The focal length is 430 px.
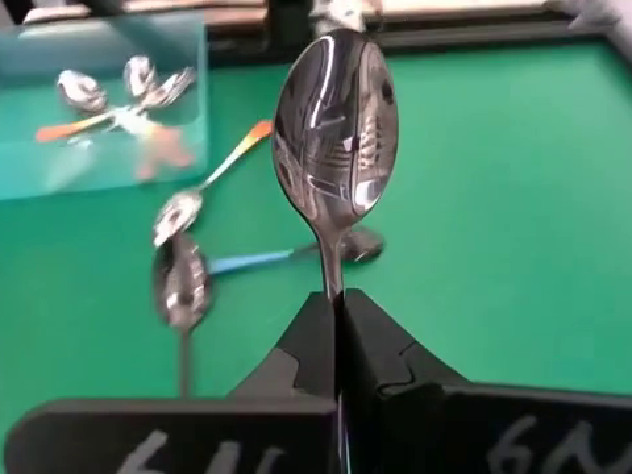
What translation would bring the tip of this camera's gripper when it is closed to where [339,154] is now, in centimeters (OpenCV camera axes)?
(0.3, -3.9, -0.5)

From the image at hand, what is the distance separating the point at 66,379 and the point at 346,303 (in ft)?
0.877

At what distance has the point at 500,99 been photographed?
0.467 meters

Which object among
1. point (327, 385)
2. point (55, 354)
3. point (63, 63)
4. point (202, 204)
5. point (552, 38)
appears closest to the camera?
point (327, 385)

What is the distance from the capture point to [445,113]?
1.478ft

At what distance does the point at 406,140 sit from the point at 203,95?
0.651 feet

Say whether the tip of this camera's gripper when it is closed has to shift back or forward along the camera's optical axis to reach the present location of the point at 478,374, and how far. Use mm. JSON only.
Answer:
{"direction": "forward", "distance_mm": 184}

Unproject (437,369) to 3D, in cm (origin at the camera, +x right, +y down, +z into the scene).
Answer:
(1.9, 2.1, 6.8)

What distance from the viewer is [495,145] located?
0.425 meters

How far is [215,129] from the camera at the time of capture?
0.428 meters

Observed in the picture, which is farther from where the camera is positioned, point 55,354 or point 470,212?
point 470,212

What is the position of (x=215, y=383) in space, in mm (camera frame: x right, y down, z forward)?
(-68, 99, 281)

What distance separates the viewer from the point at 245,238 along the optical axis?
35.1 centimetres

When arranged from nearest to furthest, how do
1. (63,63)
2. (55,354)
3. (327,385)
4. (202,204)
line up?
(327,385)
(55,354)
(202,204)
(63,63)

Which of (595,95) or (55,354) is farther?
(595,95)

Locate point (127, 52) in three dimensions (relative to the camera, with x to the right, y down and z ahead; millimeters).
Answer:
(-206, -201, 447)

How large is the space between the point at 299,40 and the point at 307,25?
0.018m

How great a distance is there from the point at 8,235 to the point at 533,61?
57.5 cm

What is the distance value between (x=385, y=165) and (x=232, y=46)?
446 millimetres

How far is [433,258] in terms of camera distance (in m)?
0.347

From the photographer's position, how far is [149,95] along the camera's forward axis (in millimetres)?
433

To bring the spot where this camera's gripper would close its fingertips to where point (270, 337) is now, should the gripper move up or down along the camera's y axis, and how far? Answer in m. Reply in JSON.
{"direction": "down", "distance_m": 0.053}

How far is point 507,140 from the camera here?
0.430 m

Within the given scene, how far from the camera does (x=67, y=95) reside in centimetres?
42.2

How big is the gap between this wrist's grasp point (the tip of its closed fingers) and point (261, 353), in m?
0.200

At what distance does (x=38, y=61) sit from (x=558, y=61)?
585 millimetres

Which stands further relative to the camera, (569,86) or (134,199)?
(569,86)
